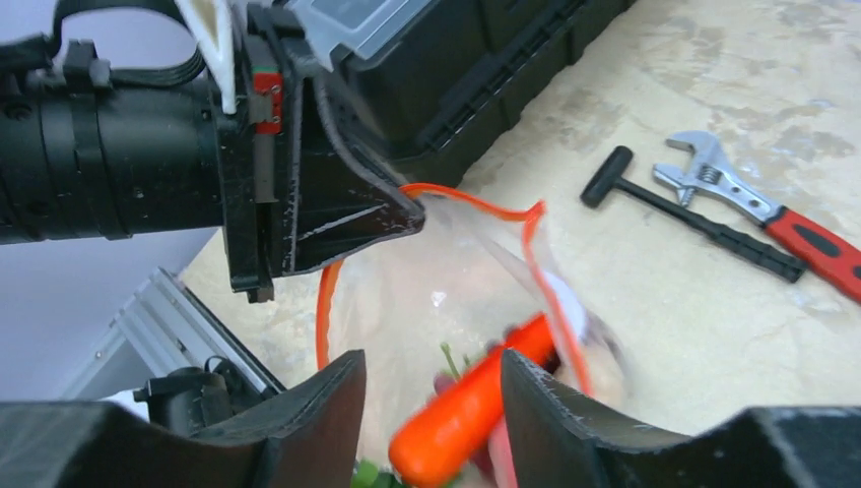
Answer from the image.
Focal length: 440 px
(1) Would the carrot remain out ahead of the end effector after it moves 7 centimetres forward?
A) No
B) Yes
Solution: A)
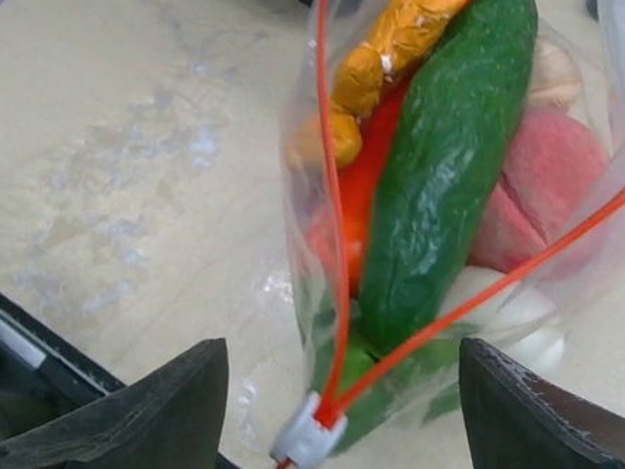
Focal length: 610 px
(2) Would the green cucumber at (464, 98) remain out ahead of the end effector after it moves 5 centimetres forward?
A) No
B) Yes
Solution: B)
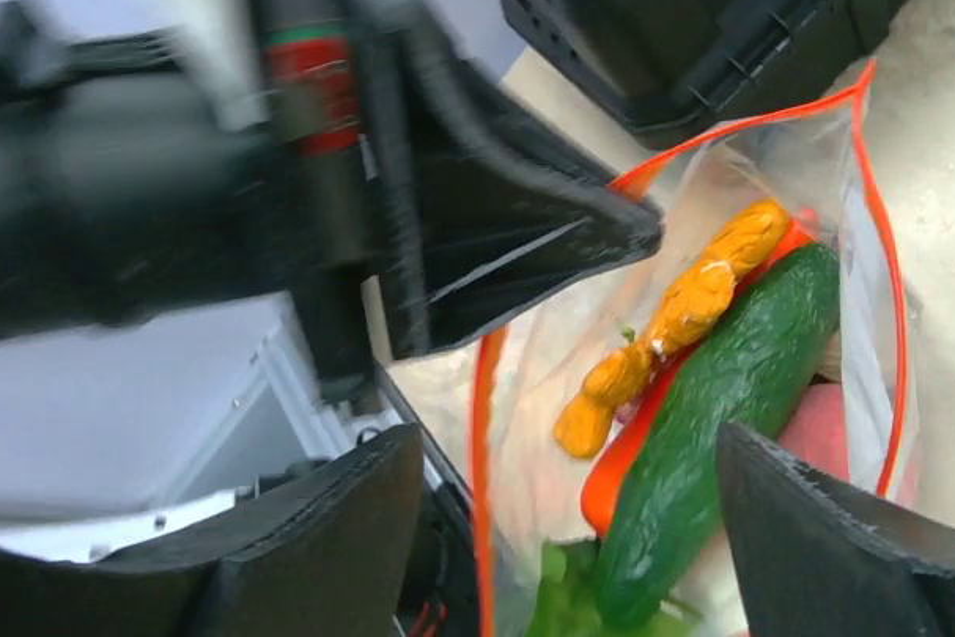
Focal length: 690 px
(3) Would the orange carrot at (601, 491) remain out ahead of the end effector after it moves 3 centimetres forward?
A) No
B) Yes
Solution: B)
